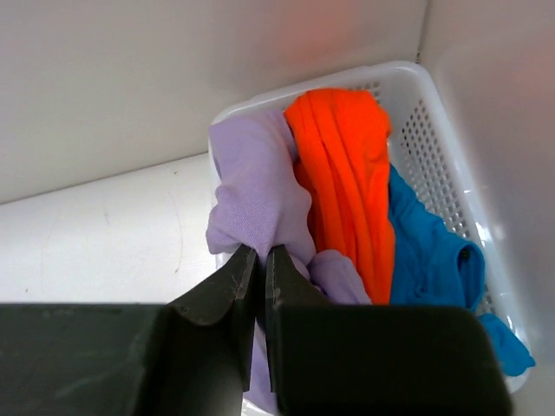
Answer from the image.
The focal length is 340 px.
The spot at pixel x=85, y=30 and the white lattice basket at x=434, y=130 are 14.6 in apart.
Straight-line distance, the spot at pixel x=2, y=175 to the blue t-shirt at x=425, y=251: 22.9 in.
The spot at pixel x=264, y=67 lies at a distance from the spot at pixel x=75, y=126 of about 9.8 in.
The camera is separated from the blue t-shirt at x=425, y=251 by 14.1 in.
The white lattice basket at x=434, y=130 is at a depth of 15.3 in.
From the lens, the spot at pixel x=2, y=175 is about 19.3 in away.
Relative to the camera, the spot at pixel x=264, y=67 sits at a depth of 15.2 in.
